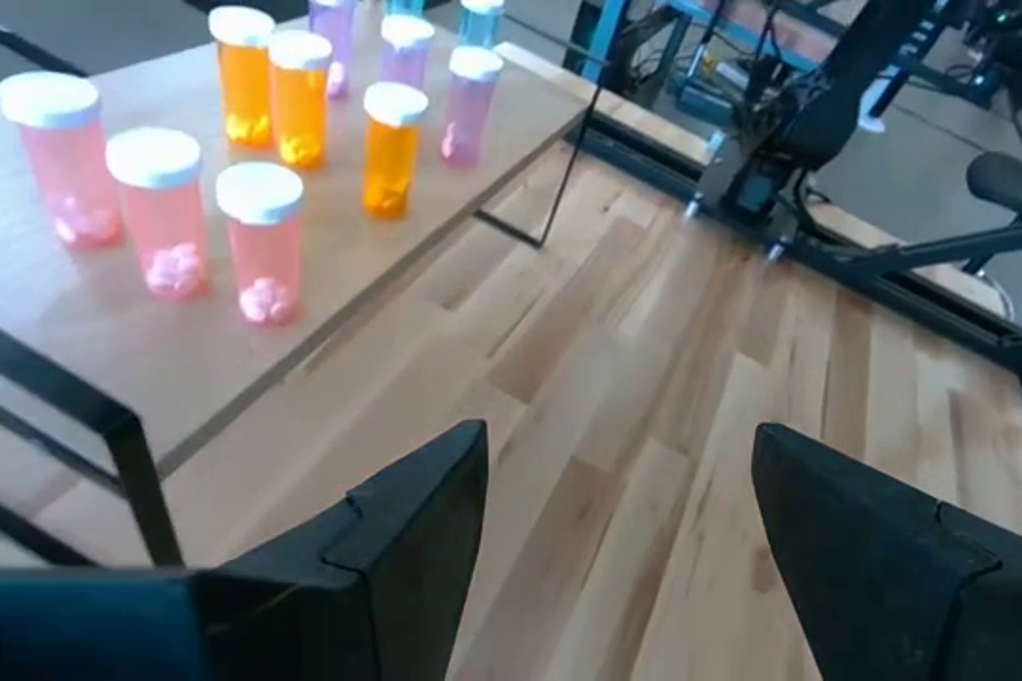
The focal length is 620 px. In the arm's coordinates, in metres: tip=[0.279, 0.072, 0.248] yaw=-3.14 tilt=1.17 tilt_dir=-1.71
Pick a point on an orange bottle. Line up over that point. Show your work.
Orange bottle: at (252, 129)
Where the gripper would land: below the image
Offset right in the image ≈ -0.154 m
Offset up in the image ≈ 0.233 m
Image right, in the arm's axes = (cos(yaw), sin(yaw)) = (cos(-3.14), sin(-3.14)) = (-1.000, -0.002)
Image up, in the arm's axes = (-sin(yaw), cos(yaw)) = (0.002, -1.000)
Move = offset right · image right + offset up · image up = -0.154 · (-1.000, -0.002) + 0.233 · (0.002, -1.000) = (0.154, -0.233) m
Target = tip + move = (0.279, 0.072) + (0.154, -0.233) = (0.433, -0.161) m
Length of the move = √(0.154² + (-0.233)²) = 0.279 m
Lined up already (within 0.02 m)? 0.279 ≥ 0.02, so no
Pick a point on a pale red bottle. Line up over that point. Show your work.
Pale red bottle: at (260, 188)
Where the gripper would land: below the image
Offset right in the image ≈ -0.108 m
Offset up in the image ≈ 0.121 m
Image right, in the arm's axes = (cos(yaw), sin(yaw)) = (cos(-3.14), sin(-3.14)) = (-1.000, -0.002)
Image up, in the arm's axes = (-sin(yaw), cos(yaw)) = (0.002, -1.000)
Move = offset right · image right + offset up · image up = -0.108 · (-1.000, -0.002) + 0.121 · (0.002, -1.000) = (0.108, -0.121) m
Target = tip + move = (0.279, 0.072) + (0.108, -0.121) = (0.387, -0.049) m
Length of the move = √(0.108² + (-0.121)²) = 0.162 m
Lined up already (within 0.02 m)? 0.162 ≥ 0.02, so no
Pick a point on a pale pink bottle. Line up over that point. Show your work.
Pale pink bottle: at (50, 101)
Where the gripper would land: below the image
Offset right in the image ≈ -0.182 m
Offset up in the image ≈ 0.139 m
Image right, in the arm's axes = (cos(yaw), sin(yaw)) = (cos(-3.14), sin(-3.14)) = (-1.000, -0.002)
Image up, in the arm's axes = (-sin(yaw), cos(yaw)) = (0.002, -1.000)
Move = offset right · image right + offset up · image up = -0.182 · (-1.000, -0.002) + 0.139 · (0.002, -1.000) = (0.182, -0.139) m
Target = tip + move = (0.279, 0.072) + (0.182, -0.139) = (0.461, -0.067) m
Length of the move = √(0.182² + (-0.139)²) = 0.229 m
Lined up already (within 0.02 m)? 0.229 ≥ 0.02, so no
